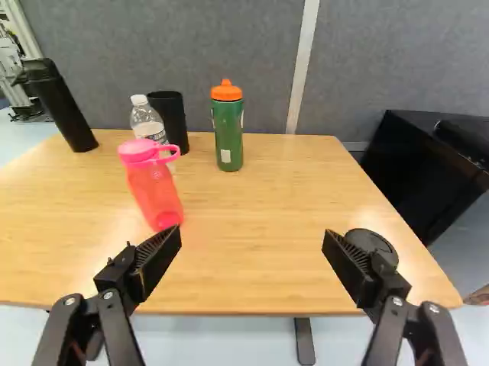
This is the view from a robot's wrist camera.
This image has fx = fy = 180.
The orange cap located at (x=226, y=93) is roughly 0.07 m across.
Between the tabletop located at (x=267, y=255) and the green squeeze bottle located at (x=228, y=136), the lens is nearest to the tabletop.
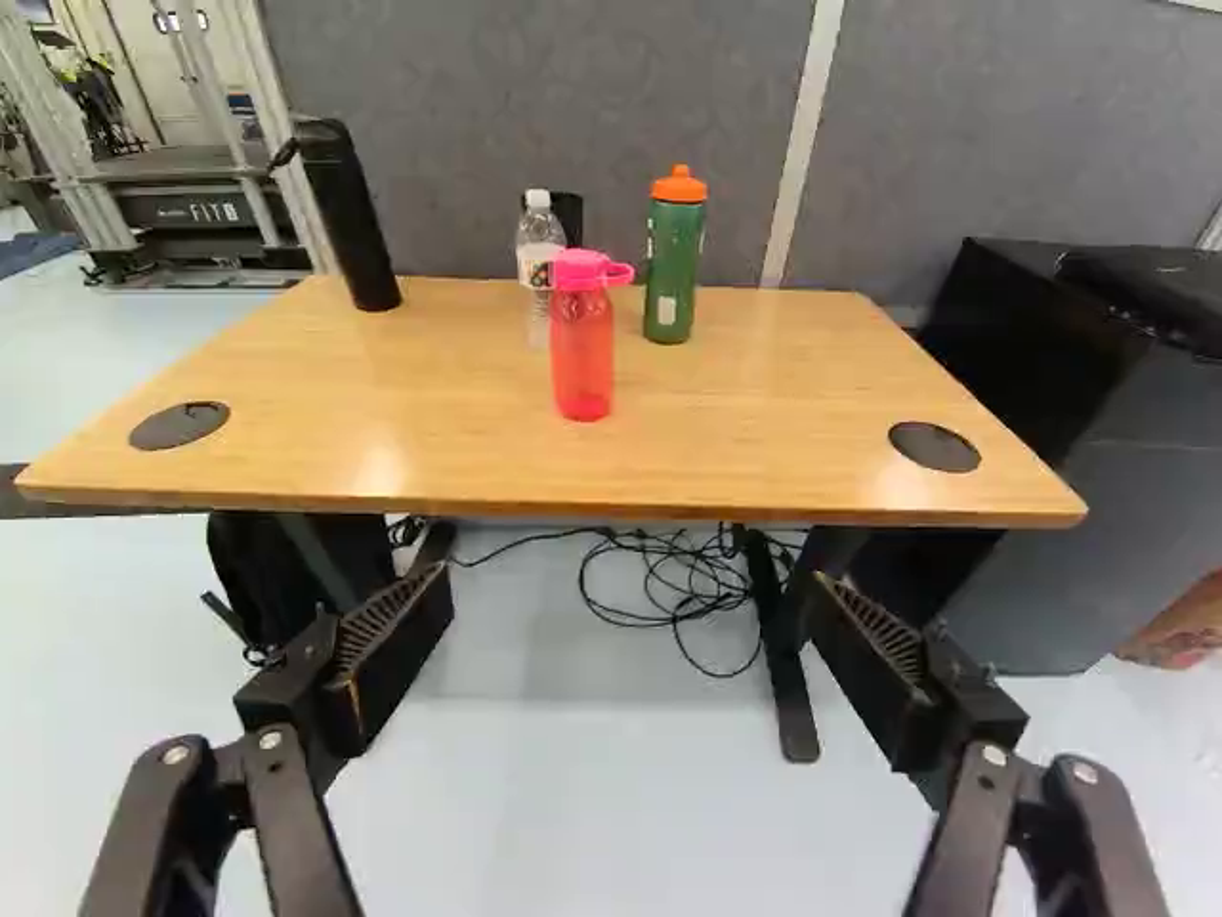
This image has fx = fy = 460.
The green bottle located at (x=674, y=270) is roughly 0.07 m across.
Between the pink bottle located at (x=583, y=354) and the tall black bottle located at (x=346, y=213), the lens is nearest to the pink bottle.
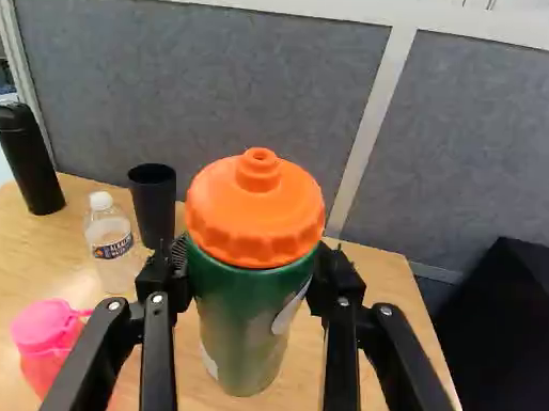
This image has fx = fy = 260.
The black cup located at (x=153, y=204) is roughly 0.07 m across.
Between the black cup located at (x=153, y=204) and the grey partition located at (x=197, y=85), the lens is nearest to the black cup.
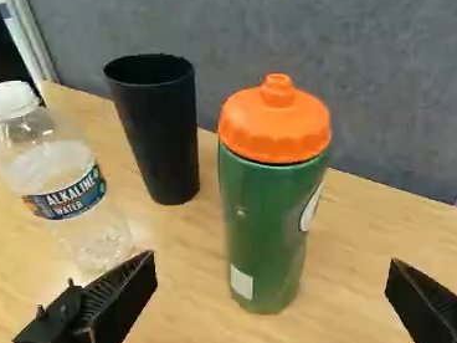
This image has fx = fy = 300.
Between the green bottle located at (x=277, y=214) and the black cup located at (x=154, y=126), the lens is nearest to the green bottle.
